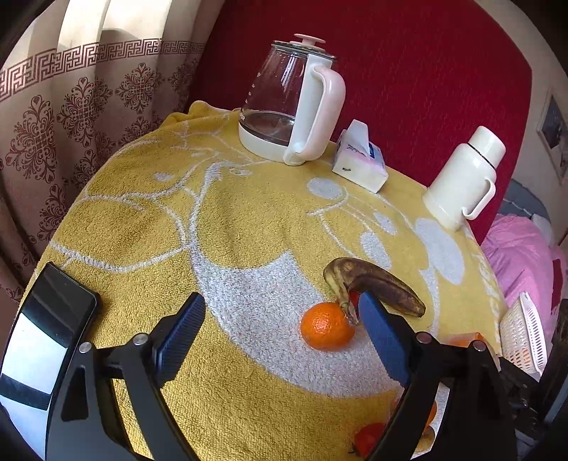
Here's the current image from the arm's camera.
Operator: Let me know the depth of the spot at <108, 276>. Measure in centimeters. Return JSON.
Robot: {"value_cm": 13.3}
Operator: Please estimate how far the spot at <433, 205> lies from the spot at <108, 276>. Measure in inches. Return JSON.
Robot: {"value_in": 21.7}
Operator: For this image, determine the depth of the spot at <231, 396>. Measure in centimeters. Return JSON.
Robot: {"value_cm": 10.9}
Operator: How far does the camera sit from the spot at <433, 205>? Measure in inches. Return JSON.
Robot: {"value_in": 15.5}
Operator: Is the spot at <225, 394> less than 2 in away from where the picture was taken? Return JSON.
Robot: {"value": false}
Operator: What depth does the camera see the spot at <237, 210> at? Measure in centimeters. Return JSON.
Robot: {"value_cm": 22.2}
